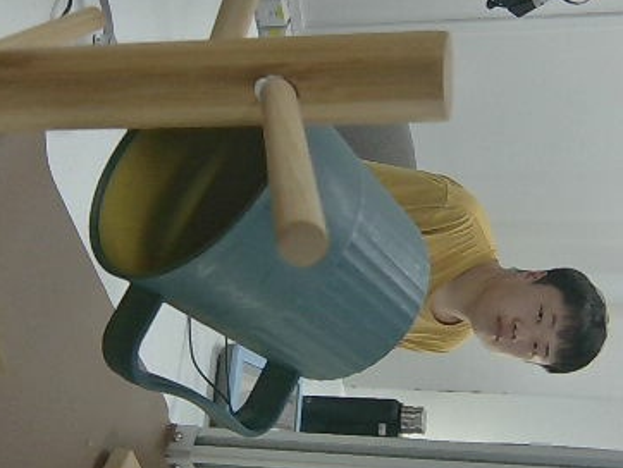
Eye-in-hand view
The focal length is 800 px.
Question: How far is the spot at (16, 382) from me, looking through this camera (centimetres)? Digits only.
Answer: 50.7

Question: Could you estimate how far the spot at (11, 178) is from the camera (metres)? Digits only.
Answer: 0.499

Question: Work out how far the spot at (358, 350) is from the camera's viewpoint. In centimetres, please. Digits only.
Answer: 29.4

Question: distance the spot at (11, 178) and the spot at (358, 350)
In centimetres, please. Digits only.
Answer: 29.7

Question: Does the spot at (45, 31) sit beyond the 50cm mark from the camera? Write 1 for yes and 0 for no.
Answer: 0

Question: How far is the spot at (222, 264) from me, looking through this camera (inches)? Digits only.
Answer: 9.6

